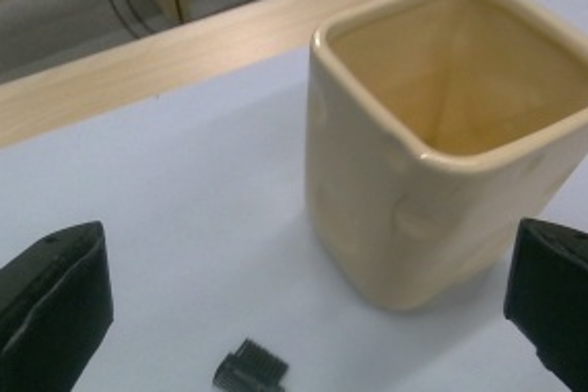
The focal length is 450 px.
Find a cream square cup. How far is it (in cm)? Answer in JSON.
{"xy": [469, 95], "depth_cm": 19.8}
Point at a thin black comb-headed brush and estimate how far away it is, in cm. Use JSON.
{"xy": [250, 372], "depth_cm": 19.5}
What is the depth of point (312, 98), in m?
0.166
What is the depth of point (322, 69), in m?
0.148
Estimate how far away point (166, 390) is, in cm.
19.6
